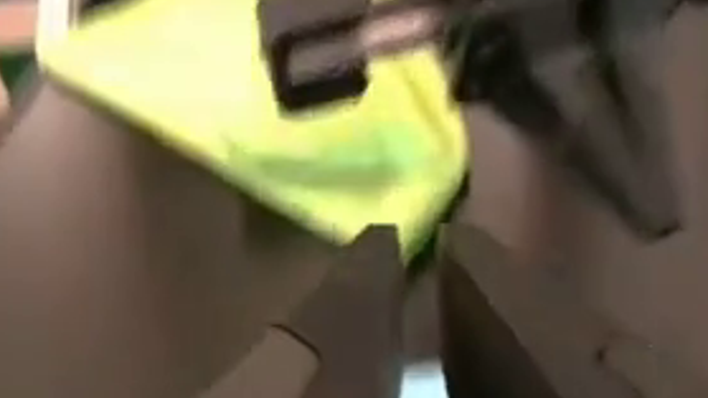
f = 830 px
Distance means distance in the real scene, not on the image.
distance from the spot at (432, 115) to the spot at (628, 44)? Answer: Approximately 16.4 cm.
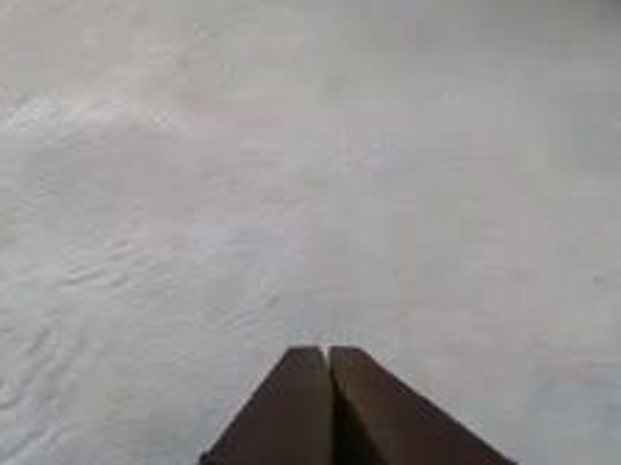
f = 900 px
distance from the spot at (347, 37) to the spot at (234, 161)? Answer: Approximately 3.7 cm.
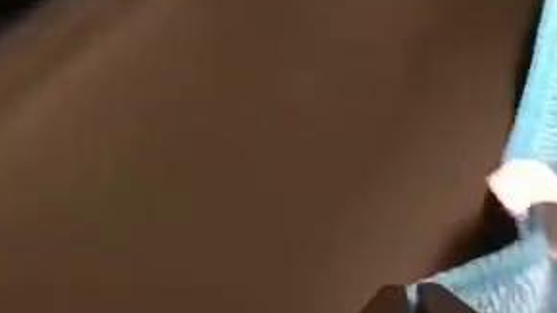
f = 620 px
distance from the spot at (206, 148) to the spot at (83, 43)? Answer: Approximately 4.3 cm.
